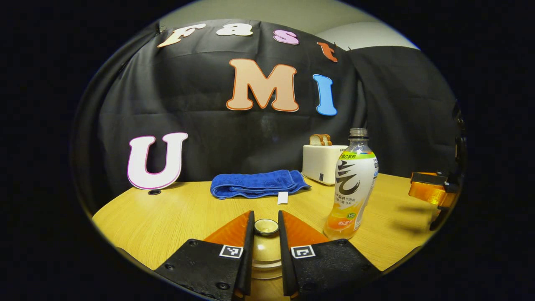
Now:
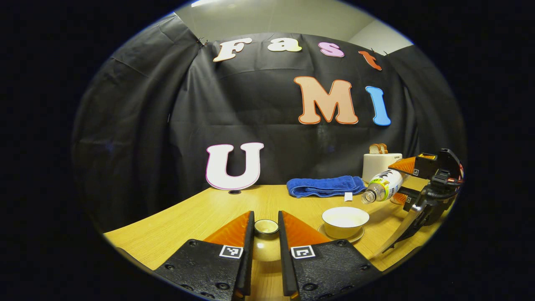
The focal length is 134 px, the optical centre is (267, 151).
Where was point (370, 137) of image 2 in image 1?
[311, 127]
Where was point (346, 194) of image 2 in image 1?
[280, 194]
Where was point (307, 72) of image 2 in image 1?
[249, 55]
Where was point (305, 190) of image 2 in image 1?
[229, 190]
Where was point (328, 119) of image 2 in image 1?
[262, 105]
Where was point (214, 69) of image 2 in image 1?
[154, 55]
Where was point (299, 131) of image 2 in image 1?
[227, 118]
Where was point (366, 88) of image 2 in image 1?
[313, 75]
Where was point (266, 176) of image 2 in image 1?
[192, 172]
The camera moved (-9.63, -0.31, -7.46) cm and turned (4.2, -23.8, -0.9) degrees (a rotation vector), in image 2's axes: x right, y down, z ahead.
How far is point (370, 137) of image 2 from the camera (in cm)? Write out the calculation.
In image 1: (311, 127)
Lens distortion: too large to triangulate
Depth ≈ 58.8 cm
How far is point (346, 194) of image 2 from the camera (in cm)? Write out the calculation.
In image 1: (280, 194)
Lens distortion: too large to triangulate
Depth ≈ 39.4 cm
